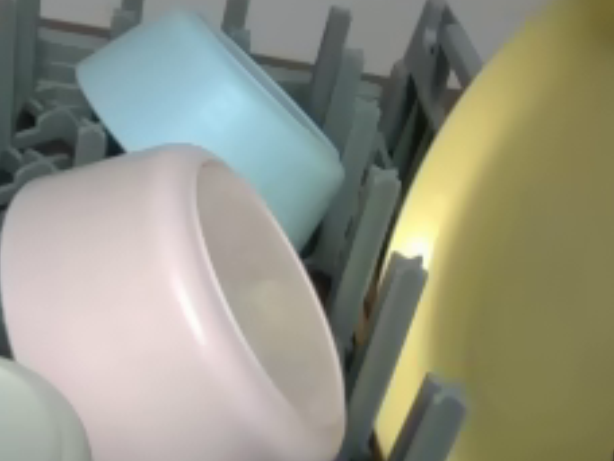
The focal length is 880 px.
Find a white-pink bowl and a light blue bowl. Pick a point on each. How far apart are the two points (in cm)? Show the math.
White-pink bowl: at (160, 300), depth ≈ 20.7 cm
Light blue bowl: at (176, 90), depth ≈ 30.8 cm
Gap in the image plane ≈ 6.0 cm
Depth gap = 30.8 - 20.7 = 10.1 cm
Distance = √(gap in the image plane² + depth gap²) = √(6.0² + 10.1²) = 11.7 cm
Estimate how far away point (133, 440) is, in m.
0.20
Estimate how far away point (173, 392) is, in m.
0.20
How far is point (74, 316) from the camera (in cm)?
20.9
